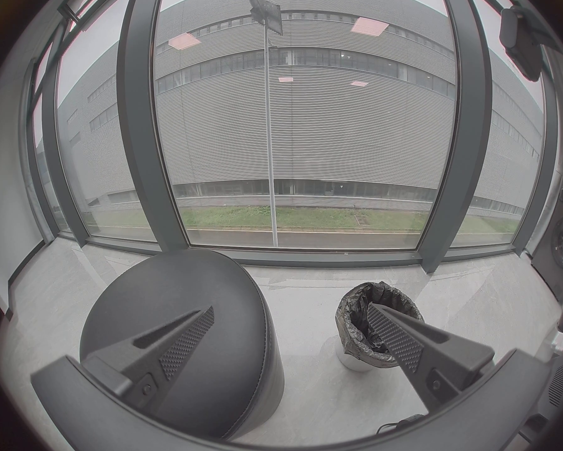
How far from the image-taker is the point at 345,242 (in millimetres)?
838

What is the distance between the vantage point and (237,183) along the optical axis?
73.0 cm

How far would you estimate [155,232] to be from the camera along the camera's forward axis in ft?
2.364

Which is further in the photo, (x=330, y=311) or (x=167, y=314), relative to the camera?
(x=330, y=311)

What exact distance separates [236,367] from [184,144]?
83.6 centimetres

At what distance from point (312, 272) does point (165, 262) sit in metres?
0.677

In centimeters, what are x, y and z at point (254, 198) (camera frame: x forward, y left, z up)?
(76.2, 12.8, 12.6)

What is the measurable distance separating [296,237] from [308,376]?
0.615 m

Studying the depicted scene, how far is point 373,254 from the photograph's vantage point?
0.813m

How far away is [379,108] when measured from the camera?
50.2 centimetres

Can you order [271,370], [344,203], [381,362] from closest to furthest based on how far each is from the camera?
[271,370] < [381,362] < [344,203]

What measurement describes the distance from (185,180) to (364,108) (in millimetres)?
873

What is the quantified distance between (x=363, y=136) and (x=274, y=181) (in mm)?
428

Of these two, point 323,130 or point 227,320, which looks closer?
point 227,320

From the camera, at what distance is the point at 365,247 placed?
0.842m

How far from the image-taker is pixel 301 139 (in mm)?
609

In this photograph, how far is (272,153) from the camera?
0.650 meters

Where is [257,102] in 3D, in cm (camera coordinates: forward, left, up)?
(54.7, 9.9, 48.2)

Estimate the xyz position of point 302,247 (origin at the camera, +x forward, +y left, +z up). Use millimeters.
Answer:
(875, -112, -117)

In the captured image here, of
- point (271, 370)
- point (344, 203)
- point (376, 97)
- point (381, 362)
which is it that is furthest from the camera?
point (344, 203)

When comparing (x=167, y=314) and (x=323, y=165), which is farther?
(x=323, y=165)

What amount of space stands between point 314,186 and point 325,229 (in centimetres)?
23.3

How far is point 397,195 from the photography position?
676 mm
